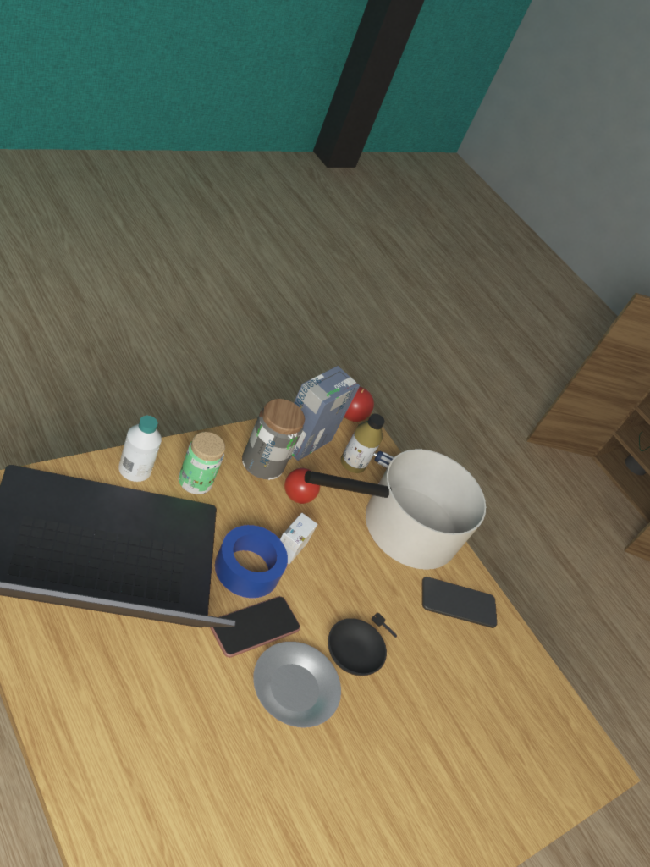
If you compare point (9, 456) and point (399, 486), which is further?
point (9, 456)

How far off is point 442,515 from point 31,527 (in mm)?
780

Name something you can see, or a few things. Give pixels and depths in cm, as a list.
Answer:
- laptop (106,548): 139.0 cm
- phone (256,626): 139.2 cm

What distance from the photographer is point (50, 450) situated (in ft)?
8.11

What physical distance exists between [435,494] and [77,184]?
2325 mm

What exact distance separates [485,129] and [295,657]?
389.8 cm

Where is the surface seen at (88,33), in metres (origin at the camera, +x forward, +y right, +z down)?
(3.203, -0.879, -1.486)

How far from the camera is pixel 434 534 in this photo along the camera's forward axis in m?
1.53

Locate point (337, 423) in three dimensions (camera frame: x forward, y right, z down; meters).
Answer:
(1.705, 0.024, -0.019)

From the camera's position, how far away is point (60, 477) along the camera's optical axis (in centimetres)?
145.3

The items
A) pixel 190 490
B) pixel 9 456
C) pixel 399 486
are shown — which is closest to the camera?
pixel 190 490

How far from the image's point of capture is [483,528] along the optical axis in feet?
9.39

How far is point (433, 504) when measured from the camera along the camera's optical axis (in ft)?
5.67

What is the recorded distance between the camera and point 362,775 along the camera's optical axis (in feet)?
4.24

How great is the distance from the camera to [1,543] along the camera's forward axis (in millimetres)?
1332

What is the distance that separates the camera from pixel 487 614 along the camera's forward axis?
157.6 centimetres

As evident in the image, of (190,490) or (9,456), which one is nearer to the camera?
(190,490)

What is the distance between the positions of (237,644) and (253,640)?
0.03 metres
